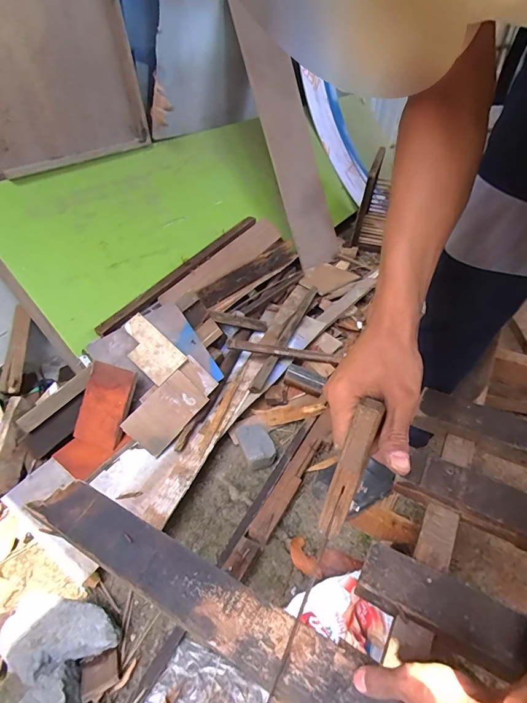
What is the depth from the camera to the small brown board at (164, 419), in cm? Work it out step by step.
Edges: (191, 381), (137, 443)
Physical size parallel to the image plane ~ 19.6 cm
Size in pixels = sqrt((191 - 137)**2 + (443 - 381)**2) = 82 px
Focal length ~ 370 px
Depth = focal length * physical size / size in pixels = 370 * 19.6 / 82 = 88.4 cm
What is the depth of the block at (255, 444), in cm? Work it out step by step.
Edges: (245, 424), (266, 468)
Physical size parallel to the image plane ~ 11.9 cm
Size in pixels = sqrt((266 - 245)**2 + (468 - 424)**2) = 49 px
Depth = focal length * physical size / size in pixels = 370 * 11.9 / 49 = 89.9 cm
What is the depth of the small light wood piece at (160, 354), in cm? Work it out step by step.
Edges: (124, 324), (173, 373)
Physical size parallel to the image plane ~ 17.2 cm
Size in pixels = sqrt((173 - 124)**2 + (373 - 324)**2) = 69 px
Depth = focal length * physical size / size in pixels = 370 * 17.2 / 69 = 92.2 cm
